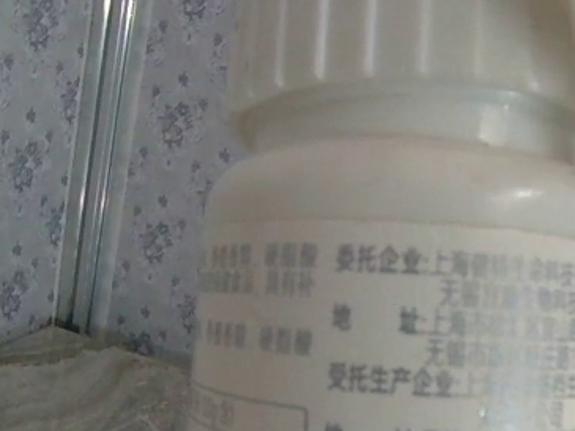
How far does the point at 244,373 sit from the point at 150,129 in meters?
0.649

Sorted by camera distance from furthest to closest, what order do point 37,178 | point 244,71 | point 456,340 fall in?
1. point 37,178
2. point 244,71
3. point 456,340

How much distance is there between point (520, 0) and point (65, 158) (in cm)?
65.8

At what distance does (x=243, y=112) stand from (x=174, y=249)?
0.634 m

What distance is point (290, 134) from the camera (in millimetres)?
69

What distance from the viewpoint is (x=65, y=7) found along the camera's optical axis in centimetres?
62.1

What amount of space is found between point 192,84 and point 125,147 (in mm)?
102

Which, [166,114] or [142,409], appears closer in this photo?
[142,409]

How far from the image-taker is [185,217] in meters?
0.687

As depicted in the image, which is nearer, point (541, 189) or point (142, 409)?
point (541, 189)

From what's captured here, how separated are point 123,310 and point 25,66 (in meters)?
0.280

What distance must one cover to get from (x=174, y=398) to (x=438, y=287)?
552mm

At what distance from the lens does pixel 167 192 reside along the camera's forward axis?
690mm

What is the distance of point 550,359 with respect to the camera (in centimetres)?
5.6

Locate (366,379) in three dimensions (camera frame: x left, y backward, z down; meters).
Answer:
(-0.007, -0.055, 0.015)

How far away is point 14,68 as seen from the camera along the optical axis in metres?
0.584

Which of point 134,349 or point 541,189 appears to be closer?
point 541,189

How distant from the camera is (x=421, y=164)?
0.058 meters

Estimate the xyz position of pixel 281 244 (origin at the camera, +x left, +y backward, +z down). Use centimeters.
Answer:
(0.1, -6.1, 0.3)

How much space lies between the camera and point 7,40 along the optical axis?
56.7 centimetres

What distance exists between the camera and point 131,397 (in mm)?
558

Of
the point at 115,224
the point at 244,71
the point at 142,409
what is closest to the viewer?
the point at 244,71

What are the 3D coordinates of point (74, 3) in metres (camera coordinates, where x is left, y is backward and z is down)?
(0.198, -0.634, -0.199)
